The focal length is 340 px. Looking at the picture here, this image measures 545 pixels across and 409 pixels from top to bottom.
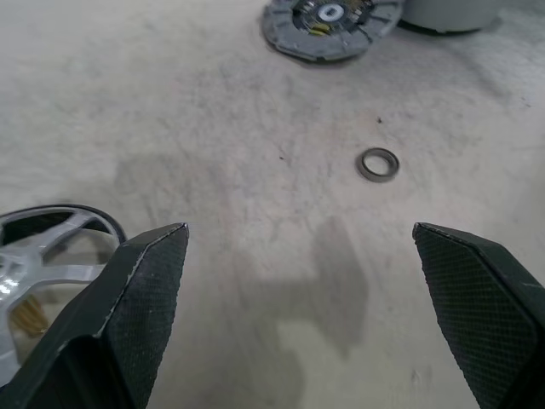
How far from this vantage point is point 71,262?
14.3cm

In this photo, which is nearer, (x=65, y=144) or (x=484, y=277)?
(x=484, y=277)

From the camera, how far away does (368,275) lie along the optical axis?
14.4cm

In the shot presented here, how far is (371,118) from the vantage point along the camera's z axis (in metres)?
0.192

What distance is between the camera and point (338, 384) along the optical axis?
12.3 centimetres

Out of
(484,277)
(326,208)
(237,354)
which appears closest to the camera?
(484,277)

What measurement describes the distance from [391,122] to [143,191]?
139 millimetres

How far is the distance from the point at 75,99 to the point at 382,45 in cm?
19.8

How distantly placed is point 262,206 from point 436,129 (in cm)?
11.0

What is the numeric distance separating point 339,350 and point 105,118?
0.171 meters

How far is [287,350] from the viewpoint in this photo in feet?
0.421

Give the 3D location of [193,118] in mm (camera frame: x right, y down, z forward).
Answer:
(-45, -52, 191)

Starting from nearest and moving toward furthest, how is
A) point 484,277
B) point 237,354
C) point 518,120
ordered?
point 484,277 → point 237,354 → point 518,120

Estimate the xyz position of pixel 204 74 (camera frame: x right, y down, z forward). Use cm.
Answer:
(-4.3, -8.5, 21.2)

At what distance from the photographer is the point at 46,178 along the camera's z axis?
0.550ft

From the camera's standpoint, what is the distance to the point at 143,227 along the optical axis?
0.154 metres

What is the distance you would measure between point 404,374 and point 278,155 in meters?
0.113

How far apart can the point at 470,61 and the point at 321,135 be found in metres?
0.122

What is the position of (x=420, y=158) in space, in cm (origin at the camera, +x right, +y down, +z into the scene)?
(7.8, -2.7, 17.8)

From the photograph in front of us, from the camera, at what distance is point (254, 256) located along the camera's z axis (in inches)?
5.82

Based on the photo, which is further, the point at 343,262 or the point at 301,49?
the point at 301,49

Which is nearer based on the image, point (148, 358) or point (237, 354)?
point (148, 358)

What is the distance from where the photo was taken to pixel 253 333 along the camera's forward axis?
0.131 m
